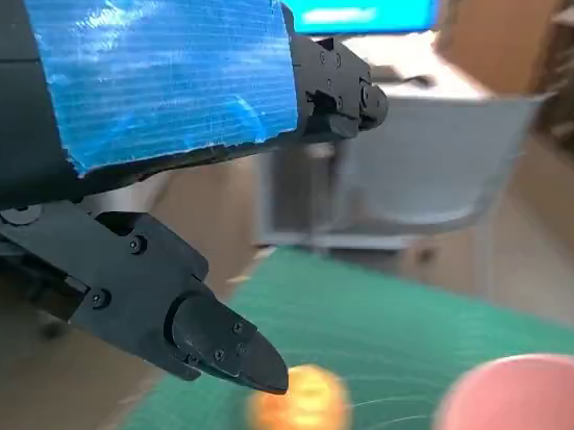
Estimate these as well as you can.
sensor-to-point (456, 358) distance (millimeters) ... 397
point (320, 427) depth (millimeters) ... 292
point (413, 193) depth (millimeters) ... 1057
